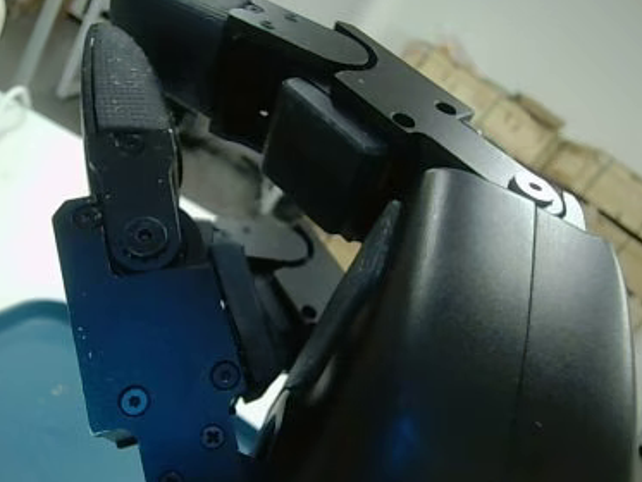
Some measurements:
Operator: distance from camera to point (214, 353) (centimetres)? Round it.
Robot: It's about 7 centimetres away.
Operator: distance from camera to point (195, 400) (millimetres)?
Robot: Around 72 millimetres.
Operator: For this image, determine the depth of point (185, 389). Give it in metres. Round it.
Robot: 0.07 metres.
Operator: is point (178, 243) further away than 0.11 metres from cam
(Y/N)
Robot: N
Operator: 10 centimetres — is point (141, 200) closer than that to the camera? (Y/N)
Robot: Y
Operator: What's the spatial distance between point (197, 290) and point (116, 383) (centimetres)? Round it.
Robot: 2 centimetres or so.
